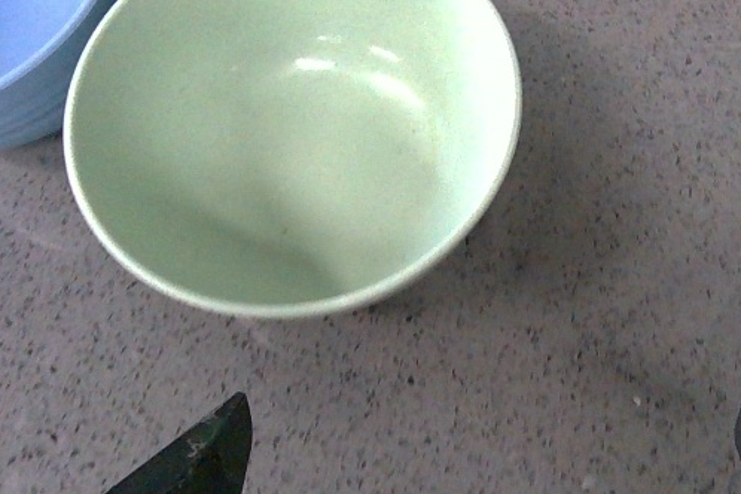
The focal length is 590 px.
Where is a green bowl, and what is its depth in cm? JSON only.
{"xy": [290, 109], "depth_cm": 23.0}
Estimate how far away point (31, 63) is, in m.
0.174
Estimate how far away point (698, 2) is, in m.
0.245
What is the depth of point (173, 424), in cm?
19.9
